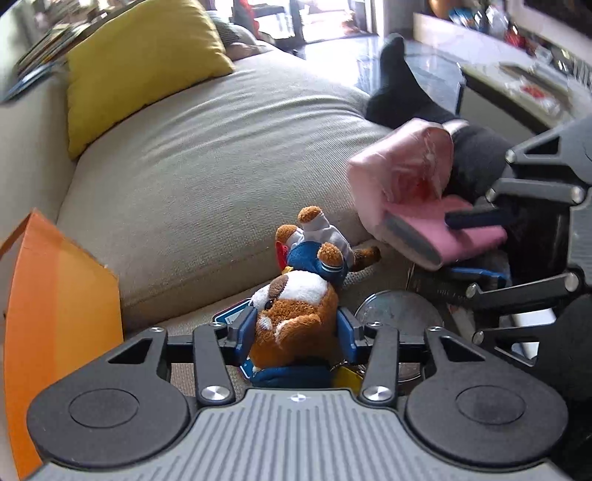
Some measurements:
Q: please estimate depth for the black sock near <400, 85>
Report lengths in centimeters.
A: 28.5
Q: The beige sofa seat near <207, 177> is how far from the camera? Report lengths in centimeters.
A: 25.1
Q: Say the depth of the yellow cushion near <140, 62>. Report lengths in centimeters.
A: 40.1
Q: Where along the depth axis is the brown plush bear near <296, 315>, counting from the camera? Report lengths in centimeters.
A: 12.9
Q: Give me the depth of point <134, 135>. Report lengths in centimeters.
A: 34.7
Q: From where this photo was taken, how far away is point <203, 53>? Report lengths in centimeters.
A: 40.7
